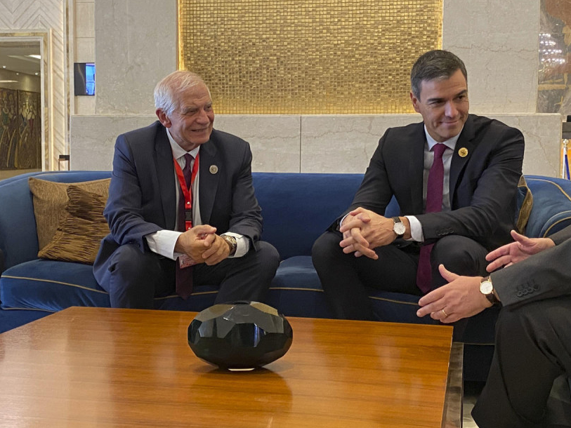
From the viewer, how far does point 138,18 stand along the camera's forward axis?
437cm

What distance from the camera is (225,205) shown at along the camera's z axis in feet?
9.76

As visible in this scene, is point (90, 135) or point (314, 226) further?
point (90, 135)

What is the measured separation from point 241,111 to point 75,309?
2393mm

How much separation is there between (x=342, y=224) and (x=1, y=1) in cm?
789

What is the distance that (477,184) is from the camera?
2.78 meters

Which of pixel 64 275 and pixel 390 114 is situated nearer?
pixel 64 275

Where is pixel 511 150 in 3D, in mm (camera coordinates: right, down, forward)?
(805, -226, 2773)

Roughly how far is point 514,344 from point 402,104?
8.55 ft

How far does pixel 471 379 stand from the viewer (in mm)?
2681

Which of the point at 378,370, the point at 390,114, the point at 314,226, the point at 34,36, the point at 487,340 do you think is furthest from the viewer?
the point at 34,36

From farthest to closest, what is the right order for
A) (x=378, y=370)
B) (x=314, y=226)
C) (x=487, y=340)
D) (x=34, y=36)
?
(x=34, y=36) > (x=314, y=226) > (x=487, y=340) > (x=378, y=370)

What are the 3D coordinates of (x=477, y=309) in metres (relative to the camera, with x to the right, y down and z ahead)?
(0.50, 0.25, 2.01)

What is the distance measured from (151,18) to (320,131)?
1.17 metres

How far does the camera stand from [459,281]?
2026mm

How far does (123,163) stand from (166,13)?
1.72 m

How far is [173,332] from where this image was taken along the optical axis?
1.92 meters

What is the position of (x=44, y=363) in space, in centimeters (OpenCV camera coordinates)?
(-50, 31, 159)

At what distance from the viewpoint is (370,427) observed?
1.21 meters

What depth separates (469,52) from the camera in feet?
13.2

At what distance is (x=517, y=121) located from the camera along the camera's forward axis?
392cm

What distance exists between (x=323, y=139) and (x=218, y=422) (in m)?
3.05

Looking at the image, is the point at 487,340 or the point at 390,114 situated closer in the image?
the point at 487,340
